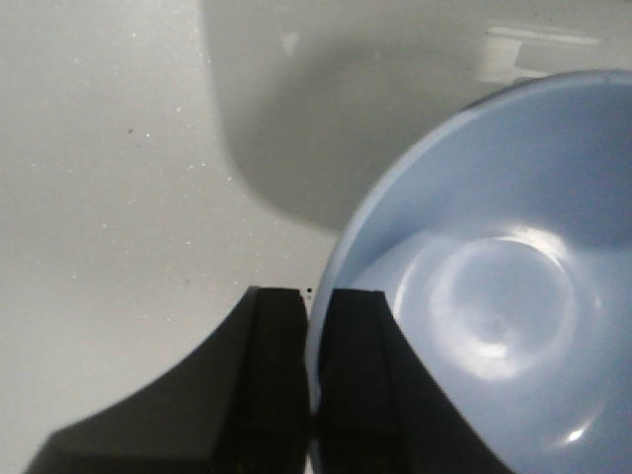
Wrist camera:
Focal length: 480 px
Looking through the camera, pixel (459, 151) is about 127 mm away.
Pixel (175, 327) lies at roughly 165 mm from the camera.
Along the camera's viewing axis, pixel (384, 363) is 88 mm out.
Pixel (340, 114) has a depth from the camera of 164 mm.
